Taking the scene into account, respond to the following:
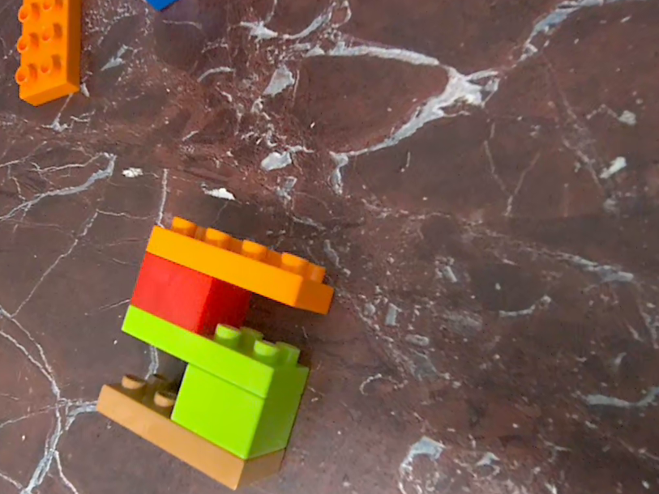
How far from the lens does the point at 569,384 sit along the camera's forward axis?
0.565ft

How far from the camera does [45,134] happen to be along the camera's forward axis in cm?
27.2

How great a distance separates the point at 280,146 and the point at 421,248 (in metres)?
0.070

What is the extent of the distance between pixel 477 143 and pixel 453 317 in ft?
0.185

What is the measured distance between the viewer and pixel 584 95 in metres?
0.186

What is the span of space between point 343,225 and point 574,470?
0.105 m

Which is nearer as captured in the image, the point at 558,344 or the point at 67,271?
the point at 558,344

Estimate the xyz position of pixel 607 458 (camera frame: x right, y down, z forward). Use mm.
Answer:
(81, 58, 165)

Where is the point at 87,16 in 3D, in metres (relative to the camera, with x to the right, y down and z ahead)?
(-0.125, -0.109, 0.275)

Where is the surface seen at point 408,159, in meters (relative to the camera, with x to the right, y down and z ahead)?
(0.027, -0.029, 0.203)

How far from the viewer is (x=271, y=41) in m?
0.232

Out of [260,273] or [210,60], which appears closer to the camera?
[260,273]

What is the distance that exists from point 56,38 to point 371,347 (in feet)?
0.683

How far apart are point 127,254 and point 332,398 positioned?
113 millimetres

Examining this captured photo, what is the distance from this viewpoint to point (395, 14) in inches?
8.44

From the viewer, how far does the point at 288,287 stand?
176 millimetres

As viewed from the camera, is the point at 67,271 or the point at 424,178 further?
the point at 67,271

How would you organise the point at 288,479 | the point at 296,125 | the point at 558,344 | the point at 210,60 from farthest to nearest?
the point at 210,60
the point at 296,125
the point at 288,479
the point at 558,344

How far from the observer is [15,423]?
24.6 centimetres

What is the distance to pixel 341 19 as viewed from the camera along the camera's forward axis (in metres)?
0.222

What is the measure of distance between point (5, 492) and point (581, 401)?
0.248 m

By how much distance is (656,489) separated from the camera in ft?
0.525

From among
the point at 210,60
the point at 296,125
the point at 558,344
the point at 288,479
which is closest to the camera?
the point at 558,344
